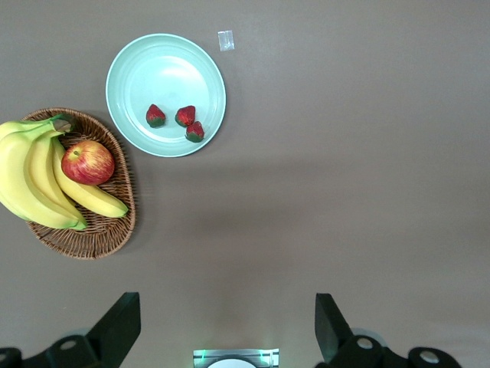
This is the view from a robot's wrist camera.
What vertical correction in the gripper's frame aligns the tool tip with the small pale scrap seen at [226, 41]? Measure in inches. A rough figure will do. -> The up/down move of the end effector in its own frame that lines it up with the small pale scrap seen at [226, 41] is 11 in up.
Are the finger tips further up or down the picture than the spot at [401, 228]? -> The finger tips are further down in the picture.
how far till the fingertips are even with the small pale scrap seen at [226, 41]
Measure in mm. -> The small pale scrap seen at [226, 41] is 351 mm ahead.
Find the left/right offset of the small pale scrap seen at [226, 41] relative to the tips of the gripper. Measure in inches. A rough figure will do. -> It's 1 in to the left.
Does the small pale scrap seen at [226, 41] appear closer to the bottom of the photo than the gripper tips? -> No.
